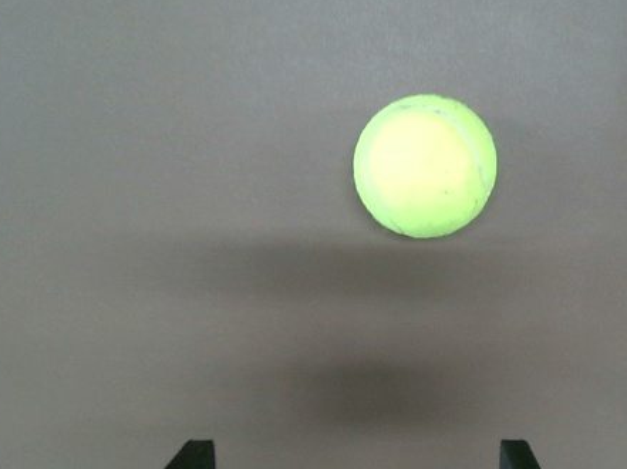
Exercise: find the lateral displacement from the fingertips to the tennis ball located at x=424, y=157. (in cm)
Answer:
In the left-right direction, the tennis ball located at x=424, y=157 is displaced from the claw by 2.4 cm right.
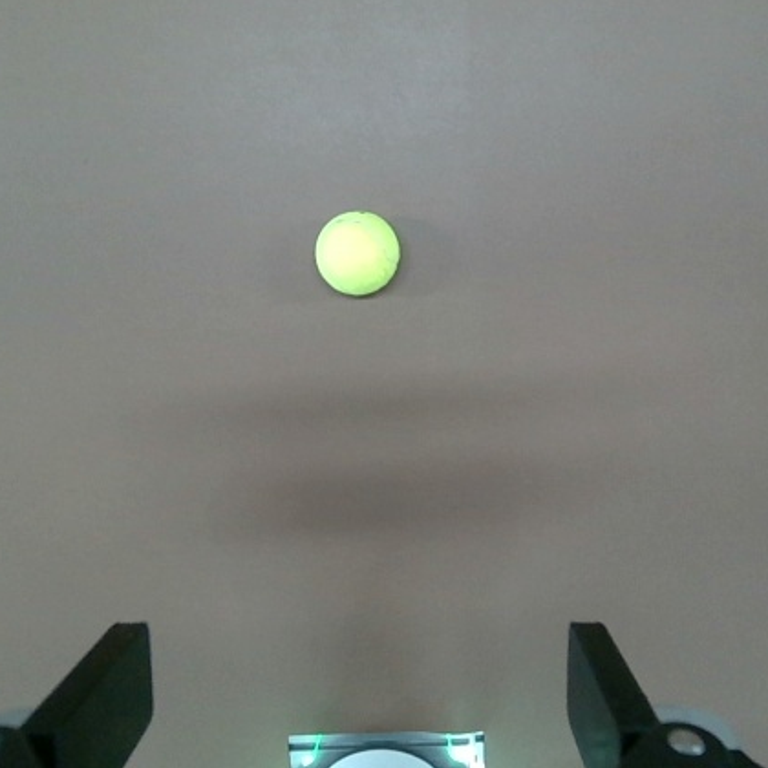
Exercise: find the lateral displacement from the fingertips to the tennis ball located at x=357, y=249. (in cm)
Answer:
In the left-right direction, the tennis ball located at x=357, y=249 is displaced from the claw by 2.7 cm left.
